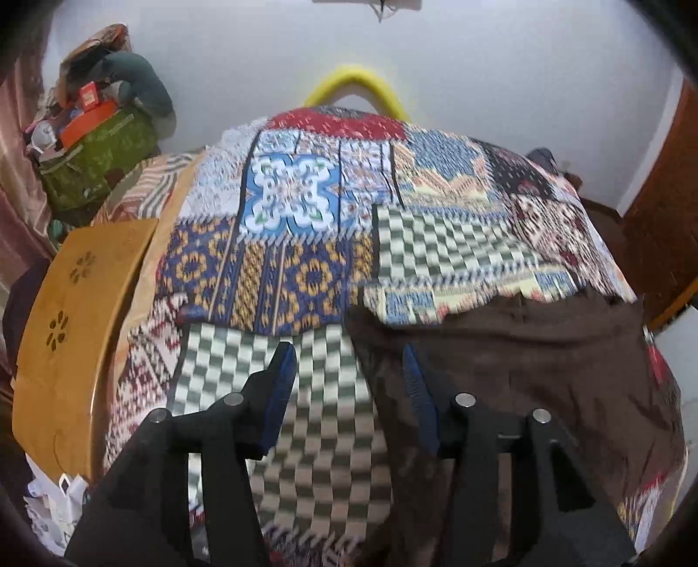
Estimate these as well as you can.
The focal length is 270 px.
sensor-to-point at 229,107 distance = 93.6 centimetres
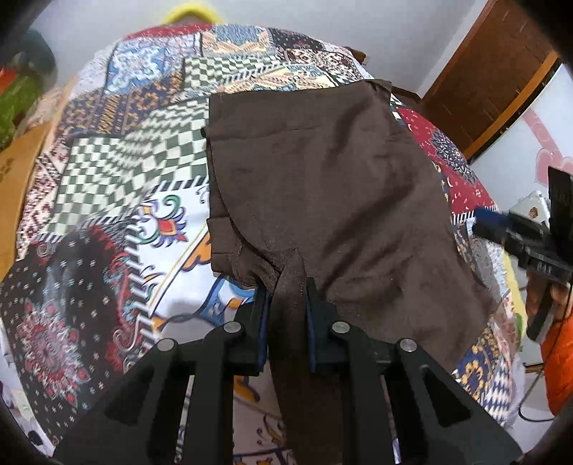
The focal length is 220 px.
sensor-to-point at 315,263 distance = 13.0 centimetres
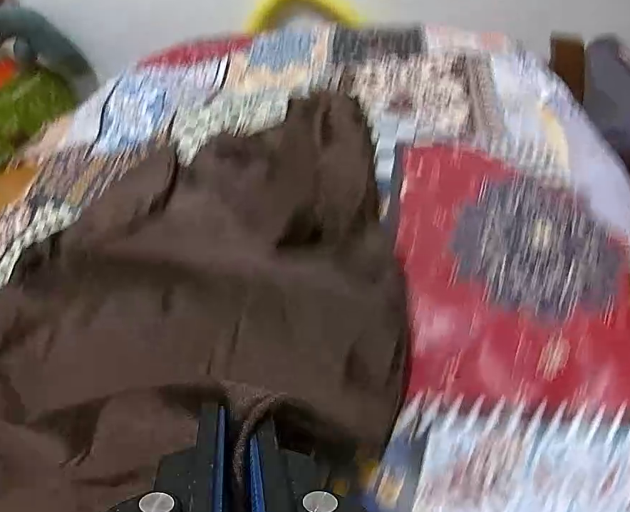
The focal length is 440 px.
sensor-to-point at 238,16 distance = 132.3 centimetres
